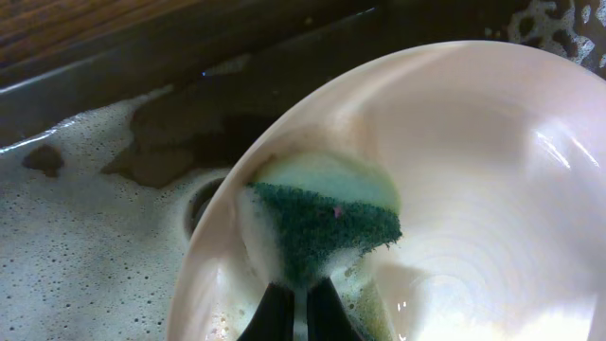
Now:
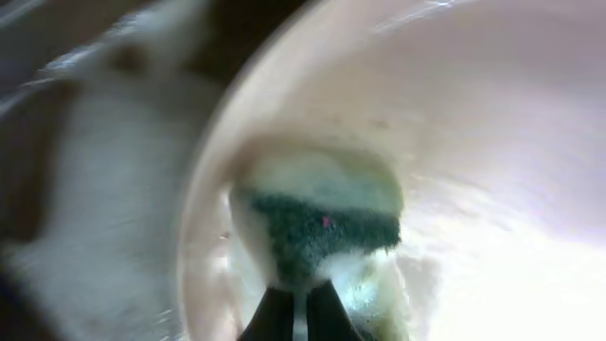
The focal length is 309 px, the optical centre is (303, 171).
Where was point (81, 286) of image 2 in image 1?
out of view
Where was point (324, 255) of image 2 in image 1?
moved
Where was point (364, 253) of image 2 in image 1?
moved
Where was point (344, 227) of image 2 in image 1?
moved
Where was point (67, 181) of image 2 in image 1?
out of view
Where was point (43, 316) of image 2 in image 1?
out of view
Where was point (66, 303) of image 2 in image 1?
out of view
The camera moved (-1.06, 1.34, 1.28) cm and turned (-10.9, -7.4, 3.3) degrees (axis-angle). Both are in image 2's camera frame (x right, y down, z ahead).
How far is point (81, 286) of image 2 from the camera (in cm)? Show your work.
Match in image 1: out of view, so can't triangulate
Estimated depth ≈ 10.5 cm
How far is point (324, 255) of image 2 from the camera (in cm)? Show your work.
Match in image 1: it moved, so can't triangulate
Estimated depth ≈ 9.0 cm
